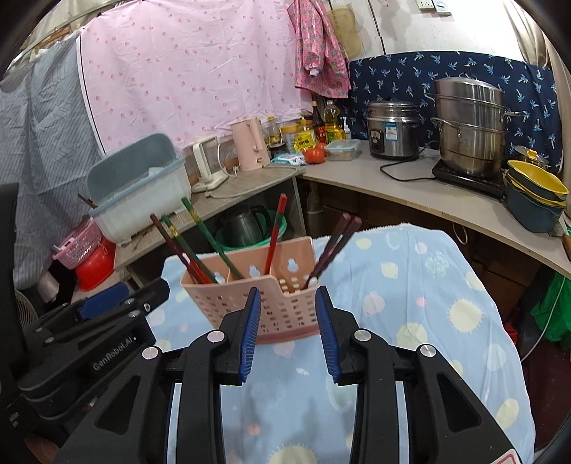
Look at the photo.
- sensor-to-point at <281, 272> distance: 33.3 cm
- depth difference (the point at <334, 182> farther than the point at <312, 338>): 44.2 cm
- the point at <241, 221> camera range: 93.6 cm
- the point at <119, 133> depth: 66.6 cm
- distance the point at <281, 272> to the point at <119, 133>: 93.9 cm
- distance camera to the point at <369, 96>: 99.4 cm
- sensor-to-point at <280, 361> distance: 30.5 cm
